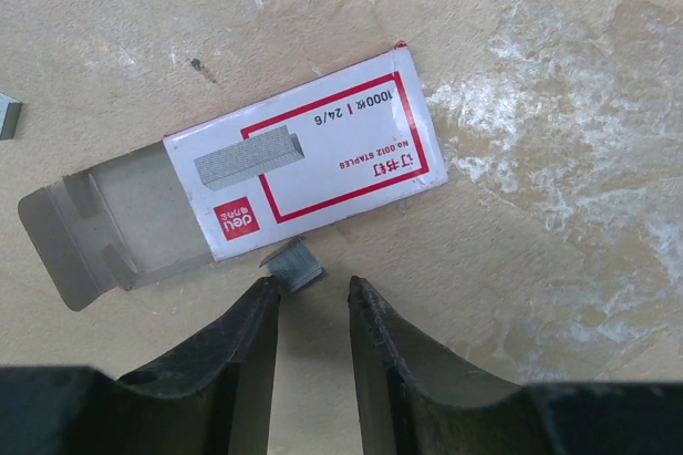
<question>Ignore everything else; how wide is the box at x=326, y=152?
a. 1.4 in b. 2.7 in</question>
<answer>a</answer>
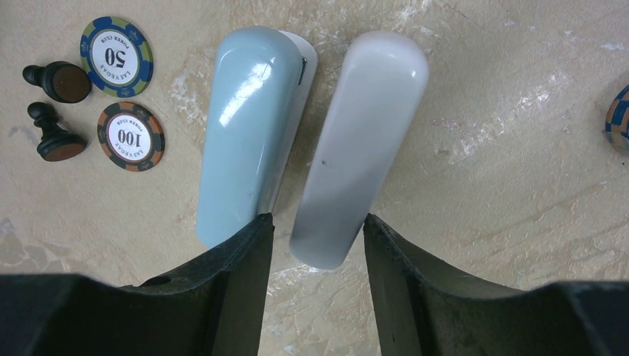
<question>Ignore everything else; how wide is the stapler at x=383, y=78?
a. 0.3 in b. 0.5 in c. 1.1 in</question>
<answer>c</answer>
